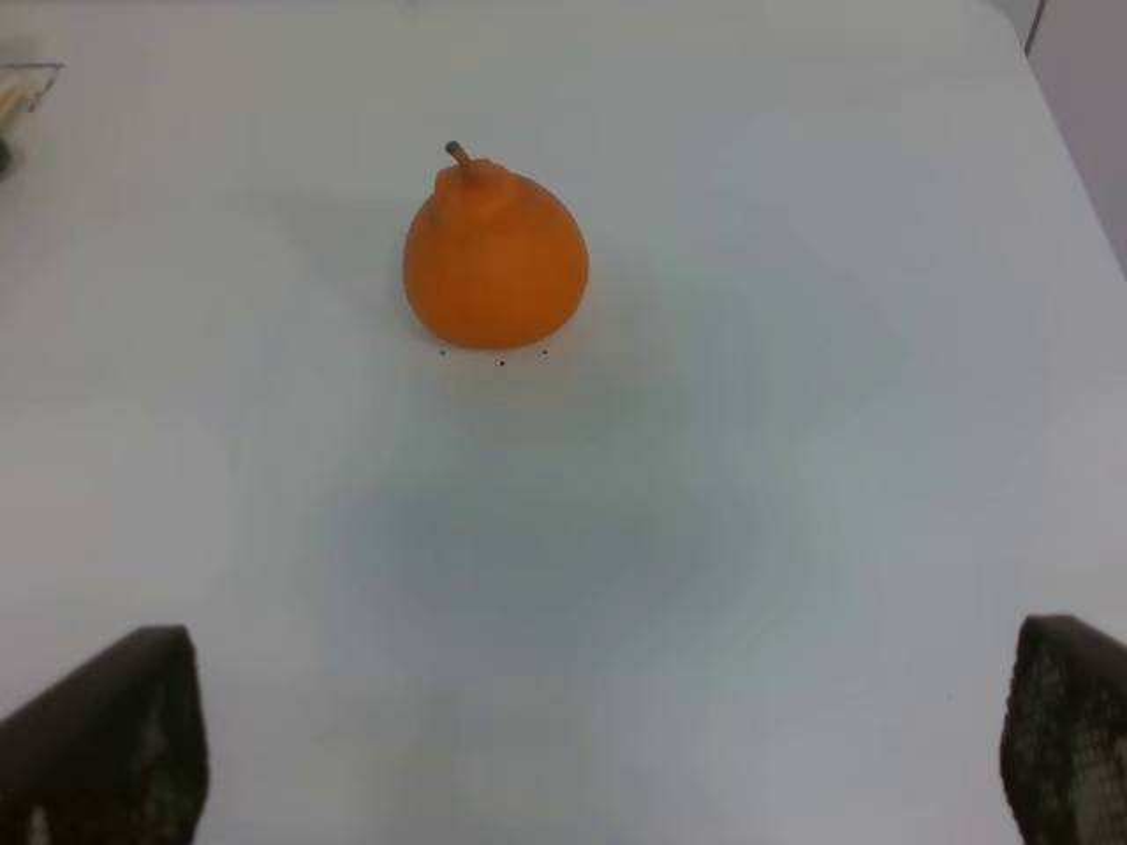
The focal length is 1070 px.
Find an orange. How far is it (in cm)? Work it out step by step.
Location: (495, 259)
Opposite edges: (412, 223), (577, 305)
Apparent size = √((577 - 412)² + (305 - 223)²) = 184 px
True size ≈ 8.2 cm
Depth = focal length · true size / apparent size = 1070 · 8.2 / 184 = 47.7 cm
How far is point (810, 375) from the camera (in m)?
0.49
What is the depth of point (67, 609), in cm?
40.4
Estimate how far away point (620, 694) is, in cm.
38.9
